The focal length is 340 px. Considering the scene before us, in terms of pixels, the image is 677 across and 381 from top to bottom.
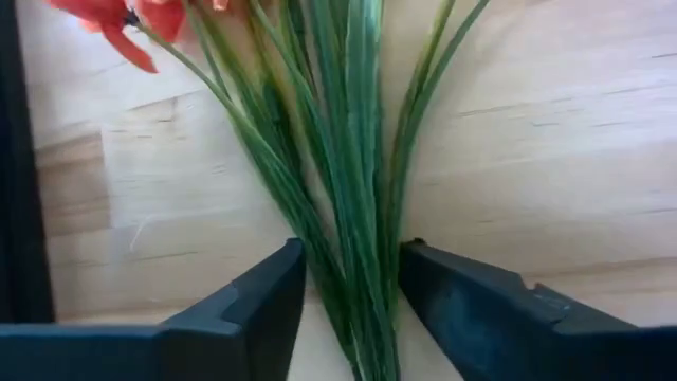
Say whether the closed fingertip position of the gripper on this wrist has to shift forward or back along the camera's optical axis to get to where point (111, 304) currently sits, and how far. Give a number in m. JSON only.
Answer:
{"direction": "forward", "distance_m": 0.023}

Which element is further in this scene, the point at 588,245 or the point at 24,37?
the point at 24,37

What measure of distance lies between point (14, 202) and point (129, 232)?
0.161 ft

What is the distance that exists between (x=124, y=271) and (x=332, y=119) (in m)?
0.100

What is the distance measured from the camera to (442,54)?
10.3 centimetres

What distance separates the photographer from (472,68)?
0.101 metres

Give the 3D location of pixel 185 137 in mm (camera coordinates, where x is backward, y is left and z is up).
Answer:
(-123, 56, 20)

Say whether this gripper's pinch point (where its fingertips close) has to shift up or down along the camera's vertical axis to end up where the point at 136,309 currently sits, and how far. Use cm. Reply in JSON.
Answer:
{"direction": "down", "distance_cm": 2.5}

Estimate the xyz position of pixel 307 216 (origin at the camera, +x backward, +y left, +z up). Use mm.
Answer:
(-109, 11, -7)

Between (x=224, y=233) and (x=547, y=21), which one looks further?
(x=224, y=233)

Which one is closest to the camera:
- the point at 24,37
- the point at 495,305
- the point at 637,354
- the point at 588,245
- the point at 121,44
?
the point at 637,354

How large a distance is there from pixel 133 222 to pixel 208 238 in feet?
0.107

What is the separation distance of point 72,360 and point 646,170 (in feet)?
0.414

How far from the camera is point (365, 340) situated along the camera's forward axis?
104mm

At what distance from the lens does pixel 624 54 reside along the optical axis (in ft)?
0.303

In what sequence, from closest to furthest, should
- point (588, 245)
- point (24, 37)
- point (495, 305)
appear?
point (495, 305) → point (588, 245) → point (24, 37)

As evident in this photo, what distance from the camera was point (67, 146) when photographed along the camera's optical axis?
0.136m

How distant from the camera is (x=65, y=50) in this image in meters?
0.135

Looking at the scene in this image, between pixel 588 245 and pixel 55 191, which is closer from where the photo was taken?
pixel 588 245

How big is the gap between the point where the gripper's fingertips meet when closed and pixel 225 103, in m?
0.071

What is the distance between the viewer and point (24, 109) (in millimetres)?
139

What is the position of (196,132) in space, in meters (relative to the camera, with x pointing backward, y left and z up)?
(-0.122, 0.052, 0.022)

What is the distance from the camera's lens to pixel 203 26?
0.117 m

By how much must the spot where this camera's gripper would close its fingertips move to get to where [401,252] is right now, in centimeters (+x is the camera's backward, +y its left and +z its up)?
(0.7, -0.8, 0.2)

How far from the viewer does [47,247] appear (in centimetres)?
13.9

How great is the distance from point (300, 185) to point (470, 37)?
2.68 inches
